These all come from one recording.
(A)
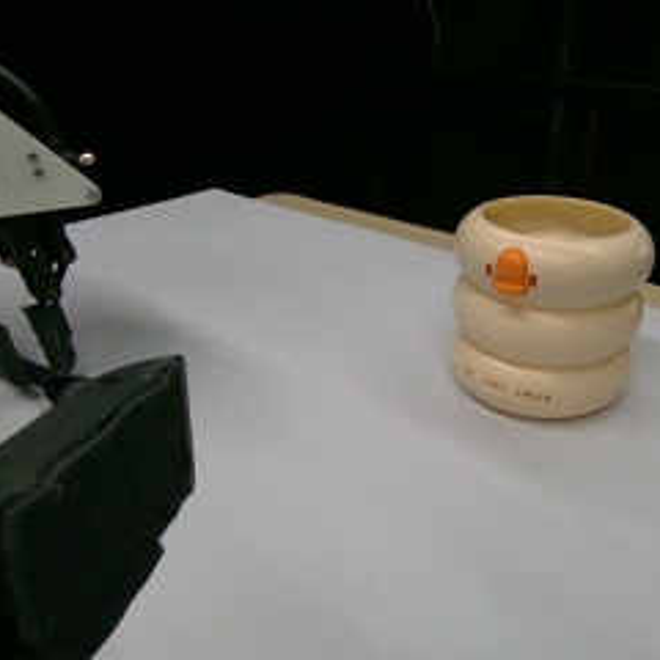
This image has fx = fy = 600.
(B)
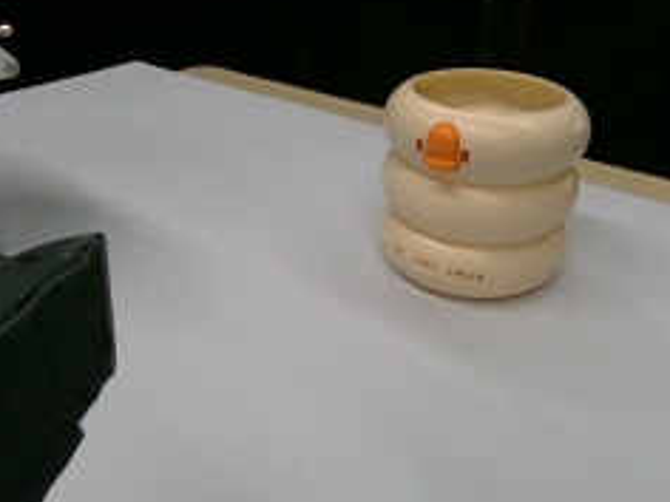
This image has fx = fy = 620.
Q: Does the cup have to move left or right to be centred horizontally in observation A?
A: left
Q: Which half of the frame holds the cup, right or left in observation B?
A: right
